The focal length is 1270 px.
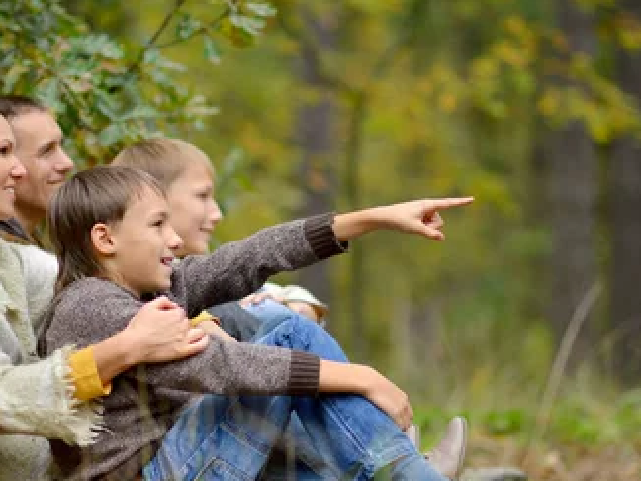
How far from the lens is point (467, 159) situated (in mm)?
16001

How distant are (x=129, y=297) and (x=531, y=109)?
9.88m

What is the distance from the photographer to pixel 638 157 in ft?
32.4

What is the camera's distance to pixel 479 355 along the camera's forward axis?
8.03m

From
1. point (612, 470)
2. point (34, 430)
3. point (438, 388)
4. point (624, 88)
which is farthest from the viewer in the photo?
point (624, 88)

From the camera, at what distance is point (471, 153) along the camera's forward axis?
54.2 ft

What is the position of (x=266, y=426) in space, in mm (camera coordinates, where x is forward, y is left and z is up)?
(3456, 149, -509)

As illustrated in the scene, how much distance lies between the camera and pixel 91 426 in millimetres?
3303

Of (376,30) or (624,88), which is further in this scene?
(376,30)

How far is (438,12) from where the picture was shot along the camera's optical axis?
45.4 feet

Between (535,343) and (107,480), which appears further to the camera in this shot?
(535,343)

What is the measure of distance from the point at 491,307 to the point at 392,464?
13186mm

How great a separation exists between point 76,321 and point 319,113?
21.5 ft

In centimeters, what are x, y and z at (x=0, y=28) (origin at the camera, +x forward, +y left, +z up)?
(429, 108, 72)

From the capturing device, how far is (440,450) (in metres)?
3.73

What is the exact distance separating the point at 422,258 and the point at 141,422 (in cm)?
1557

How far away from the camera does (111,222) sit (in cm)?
348

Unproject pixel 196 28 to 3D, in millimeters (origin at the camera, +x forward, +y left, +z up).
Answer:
(4540, 441, 754)

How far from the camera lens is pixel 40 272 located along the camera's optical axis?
12.9ft

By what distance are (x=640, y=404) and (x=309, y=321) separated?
3.44 meters

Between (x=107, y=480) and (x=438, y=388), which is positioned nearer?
(x=107, y=480)

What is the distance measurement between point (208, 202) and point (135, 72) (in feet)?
2.02

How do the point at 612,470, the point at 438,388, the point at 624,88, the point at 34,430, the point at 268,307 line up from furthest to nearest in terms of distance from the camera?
the point at 624,88 → the point at 438,388 → the point at 612,470 → the point at 268,307 → the point at 34,430
